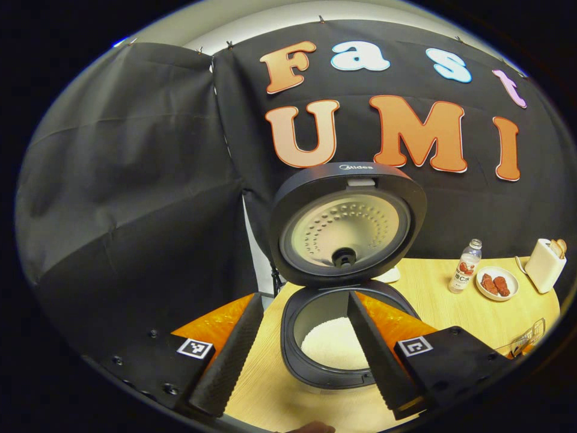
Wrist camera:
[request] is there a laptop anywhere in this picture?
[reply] no, there's no laptop in view.
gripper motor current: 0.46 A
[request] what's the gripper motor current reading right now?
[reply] 0.46 A
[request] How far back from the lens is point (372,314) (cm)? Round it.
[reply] around 10 cm
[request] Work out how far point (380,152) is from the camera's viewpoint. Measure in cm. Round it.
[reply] around 58 cm
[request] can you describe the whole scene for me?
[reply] a fisheye view shows a black rice cooker with its lid up on a light wooden table, with the gripper's jaws reaching in from the bottom. to the right are a clear bottle, a white dish with reddish-brown items in it and a whitish boxy object. a black cloth hangs behind with large colorful letters spelling fast umi.
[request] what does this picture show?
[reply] a gripper's two jaws in front of an open appliance on a wooden table, with big letters on a black cloth behind it.
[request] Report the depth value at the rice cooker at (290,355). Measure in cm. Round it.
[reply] around 20 cm
